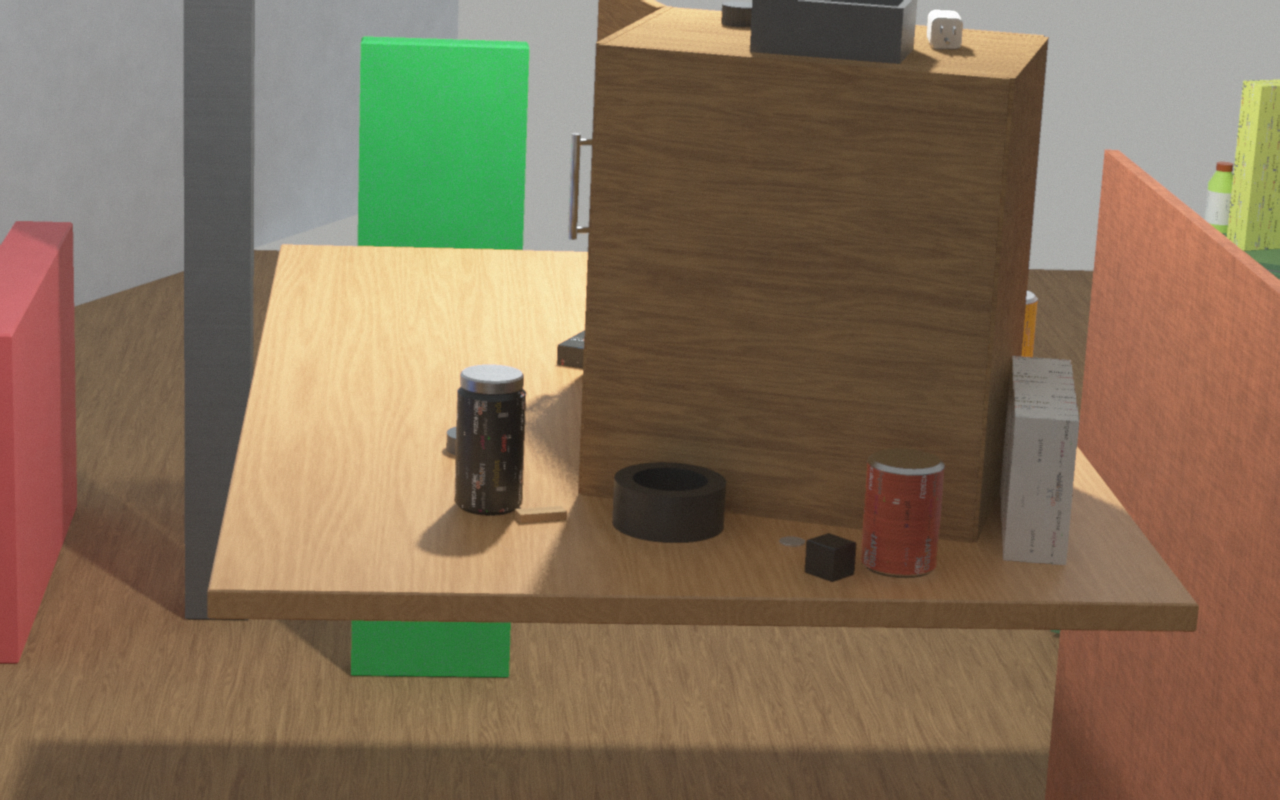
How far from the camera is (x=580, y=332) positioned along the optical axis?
3.383 metres

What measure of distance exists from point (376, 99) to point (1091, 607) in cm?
203.0

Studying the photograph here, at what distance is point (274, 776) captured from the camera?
4210 mm

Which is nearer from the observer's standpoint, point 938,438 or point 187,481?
point 938,438

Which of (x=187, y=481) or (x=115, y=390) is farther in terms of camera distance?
(x=115, y=390)

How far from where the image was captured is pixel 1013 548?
271.0 cm

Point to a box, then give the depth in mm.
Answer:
(1039,460), 2683 mm

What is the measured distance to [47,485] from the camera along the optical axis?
4.921 meters

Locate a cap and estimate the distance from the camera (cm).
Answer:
(736, 14), 286.8 cm

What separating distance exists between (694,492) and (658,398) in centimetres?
12.8

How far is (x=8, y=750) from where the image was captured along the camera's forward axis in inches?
167.70

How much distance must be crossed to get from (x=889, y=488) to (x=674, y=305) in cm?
30.8

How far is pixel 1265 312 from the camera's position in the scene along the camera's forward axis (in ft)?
10.449

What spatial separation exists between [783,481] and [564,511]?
0.224 meters

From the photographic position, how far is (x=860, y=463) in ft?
9.085

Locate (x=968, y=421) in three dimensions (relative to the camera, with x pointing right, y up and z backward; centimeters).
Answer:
(32.5, -2.1, -272.9)

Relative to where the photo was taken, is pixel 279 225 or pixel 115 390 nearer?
pixel 115 390

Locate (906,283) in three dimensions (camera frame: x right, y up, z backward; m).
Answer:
(0.261, 0.114, -2.709)

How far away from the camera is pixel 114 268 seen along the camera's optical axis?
6.968 meters
